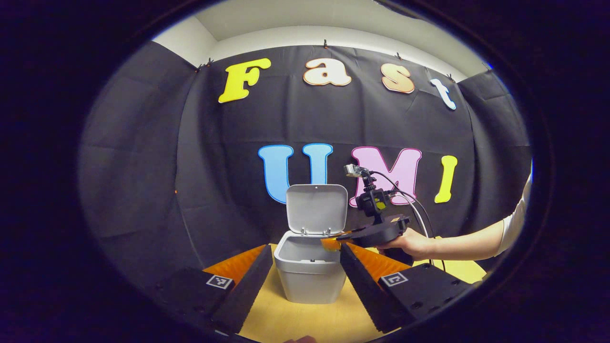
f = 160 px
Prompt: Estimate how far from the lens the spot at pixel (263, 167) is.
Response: Approximately 68.5 centimetres

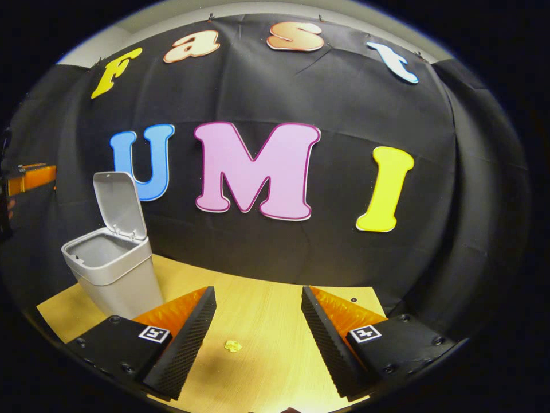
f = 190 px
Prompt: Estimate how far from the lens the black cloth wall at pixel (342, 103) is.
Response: Approximately 43.4 centimetres

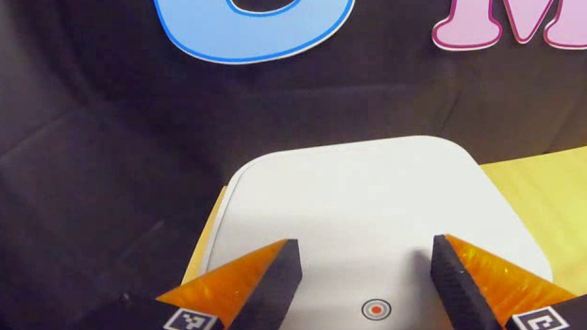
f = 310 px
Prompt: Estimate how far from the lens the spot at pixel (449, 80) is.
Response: Approximately 41.8 centimetres

